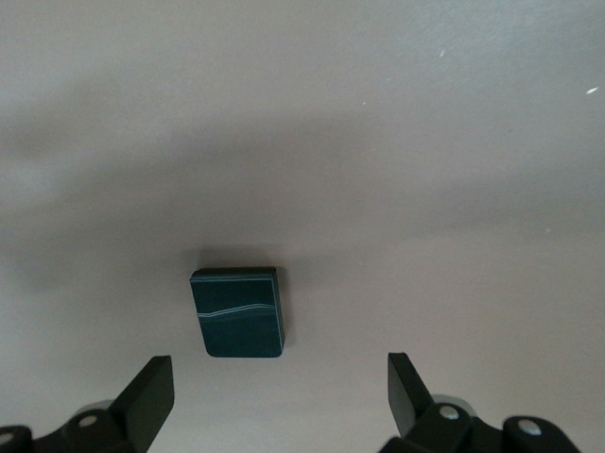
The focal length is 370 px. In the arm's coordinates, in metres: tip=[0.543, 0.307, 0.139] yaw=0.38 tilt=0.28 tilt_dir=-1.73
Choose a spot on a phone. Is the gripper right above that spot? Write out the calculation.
Phone: at (238, 313)
Where the gripper would land: (314, 242)
Gap right in the image ≈ -0.061 m
Gap up in the image ≈ -0.059 m
Image right, in the arm's axes = (cos(yaw), sin(yaw)) = (cos(0.38), sin(0.38)) = (0.929, 0.371)
Image up, in the arm's axes = (-sin(yaw), cos(yaw)) = (-0.371, 0.929)
Move = gap right * image right + gap up * image up = -0.061 * (0.929, 0.371) + (-0.059) * (-0.371, 0.929) = (-0.035, -0.077) m
Target = tip + move = (0.543, 0.307) + (-0.035, -0.077) = (0.508, 0.230) m
Length of the move = sqrt((-0.035)^2 + (-0.077)^2) = 0.085 m
Lined up (within 0.02 m)? 0.085 >= 0.02, so no
